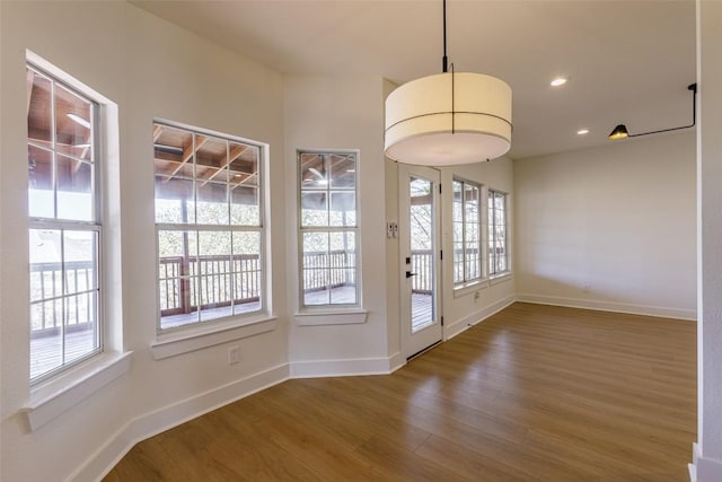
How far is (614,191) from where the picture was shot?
5.07 m

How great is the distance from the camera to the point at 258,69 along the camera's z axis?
2.65 m

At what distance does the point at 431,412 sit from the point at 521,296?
4.60m

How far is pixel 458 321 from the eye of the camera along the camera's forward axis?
419 centimetres

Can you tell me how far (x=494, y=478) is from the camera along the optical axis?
165 cm

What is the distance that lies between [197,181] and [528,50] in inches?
112

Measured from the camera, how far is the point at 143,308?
203 centimetres

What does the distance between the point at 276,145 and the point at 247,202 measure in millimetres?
585

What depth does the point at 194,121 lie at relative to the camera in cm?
226

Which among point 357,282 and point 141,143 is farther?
point 357,282

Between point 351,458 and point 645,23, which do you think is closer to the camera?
point 351,458

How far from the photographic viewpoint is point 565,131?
438cm

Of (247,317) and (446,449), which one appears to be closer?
(446,449)

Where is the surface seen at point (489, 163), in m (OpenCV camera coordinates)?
(2.15, -1.31, 5.14)

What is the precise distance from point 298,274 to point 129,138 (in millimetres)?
1591

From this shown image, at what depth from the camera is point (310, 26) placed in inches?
86.1

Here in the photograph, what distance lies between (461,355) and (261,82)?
11.1 feet

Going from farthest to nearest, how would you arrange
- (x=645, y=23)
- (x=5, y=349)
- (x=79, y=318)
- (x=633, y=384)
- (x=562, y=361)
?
(x=562, y=361)
(x=633, y=384)
(x=645, y=23)
(x=79, y=318)
(x=5, y=349)

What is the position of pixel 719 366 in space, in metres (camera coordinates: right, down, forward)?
(1.80, 0.63, 1.54)

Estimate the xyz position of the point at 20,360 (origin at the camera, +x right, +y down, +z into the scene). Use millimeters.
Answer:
(-1472, 518, 1325)

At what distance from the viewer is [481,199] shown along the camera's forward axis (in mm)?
5109

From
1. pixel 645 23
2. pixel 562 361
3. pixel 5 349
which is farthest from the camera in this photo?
pixel 562 361

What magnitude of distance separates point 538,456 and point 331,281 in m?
1.97
